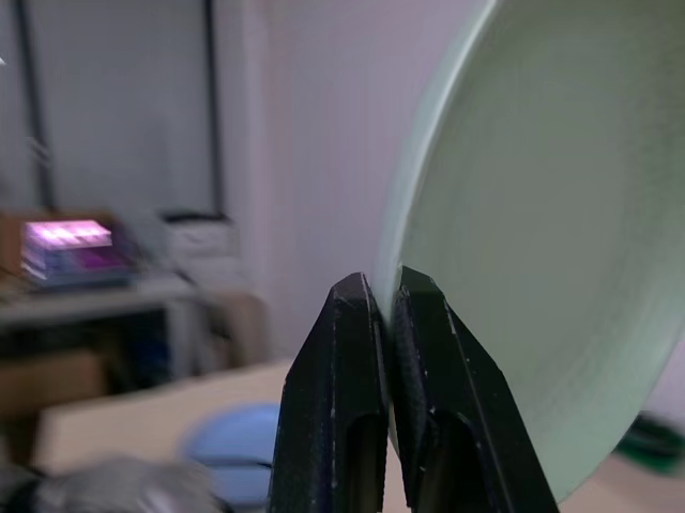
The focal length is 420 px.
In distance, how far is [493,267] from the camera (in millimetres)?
122

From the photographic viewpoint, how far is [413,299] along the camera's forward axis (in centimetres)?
7.4

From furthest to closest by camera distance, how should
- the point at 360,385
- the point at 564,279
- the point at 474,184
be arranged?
the point at 564,279 > the point at 474,184 > the point at 360,385

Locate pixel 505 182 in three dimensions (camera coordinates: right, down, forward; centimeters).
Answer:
(4.6, -2.0, 11.6)

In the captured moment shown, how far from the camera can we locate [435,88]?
72mm

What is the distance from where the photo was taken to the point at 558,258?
146mm

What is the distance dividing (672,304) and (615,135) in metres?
0.07

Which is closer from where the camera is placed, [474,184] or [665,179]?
[474,184]

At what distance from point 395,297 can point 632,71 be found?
0.380 feet

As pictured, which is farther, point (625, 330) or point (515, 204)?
point (625, 330)

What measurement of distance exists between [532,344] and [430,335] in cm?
10.0

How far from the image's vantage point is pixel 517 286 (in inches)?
5.30

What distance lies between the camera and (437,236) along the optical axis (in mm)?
104

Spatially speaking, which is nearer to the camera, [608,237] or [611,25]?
[611,25]

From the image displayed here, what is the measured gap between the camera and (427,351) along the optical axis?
0.07m

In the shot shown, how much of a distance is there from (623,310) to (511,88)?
114 millimetres

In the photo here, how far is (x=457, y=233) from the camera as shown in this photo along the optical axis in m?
0.11

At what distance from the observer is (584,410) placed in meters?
0.16

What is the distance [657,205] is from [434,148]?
0.14m

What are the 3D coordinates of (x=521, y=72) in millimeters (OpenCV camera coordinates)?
(47, -46, 105)

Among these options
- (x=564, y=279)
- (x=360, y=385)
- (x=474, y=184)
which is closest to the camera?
(x=360, y=385)

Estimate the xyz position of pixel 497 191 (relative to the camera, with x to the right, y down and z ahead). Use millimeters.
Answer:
(44, -17, 114)
